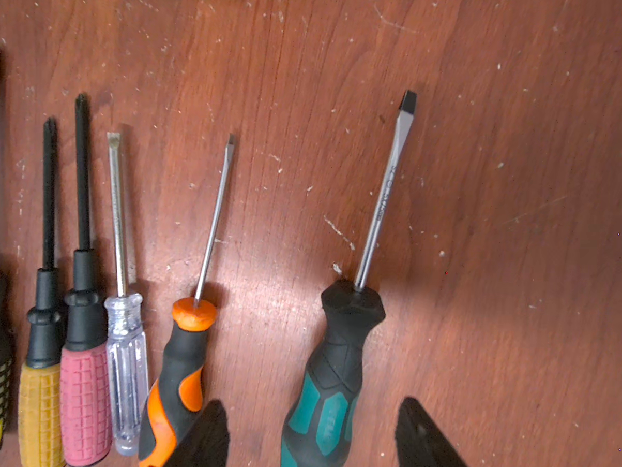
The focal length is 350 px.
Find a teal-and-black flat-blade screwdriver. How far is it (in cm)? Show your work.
Position in the image: (335, 384)
Edges: (321, 296), (386, 313)
Size in the image = sqrt((386 - 321)^2 + (313 - 296)^2) = 67 px
Physical size: about 2.7 cm
Distance from the camera = focal length * physical size / size in the image = 350 * 2.7 / 67 = 14.1 cm
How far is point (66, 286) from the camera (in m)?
0.172
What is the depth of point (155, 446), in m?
0.154
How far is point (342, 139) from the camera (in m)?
0.149
